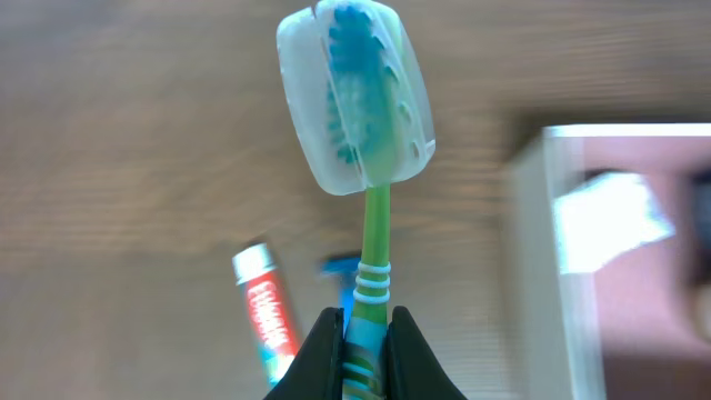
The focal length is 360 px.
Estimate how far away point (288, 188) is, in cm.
30.7
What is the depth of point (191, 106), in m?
0.328
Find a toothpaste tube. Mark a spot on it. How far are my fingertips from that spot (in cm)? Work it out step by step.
Where the fingertips would meet: pixel (354, 328), depth ≈ 9.5 cm
Toothpaste tube: pixel (256, 267), depth ≈ 27.5 cm
Ahead = object depth − fingertip depth = 27.5 − 9.5 = 18.0 cm
Right of the fingertips ≈ -7.7 cm
Down from the fingertips ≈ 1.7 cm
Straight-line distance = √(ahead² + right² + down²) = √(18.0² + (-7.7)² + 1.7²) = 19.7 cm
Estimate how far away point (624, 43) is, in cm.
32.7
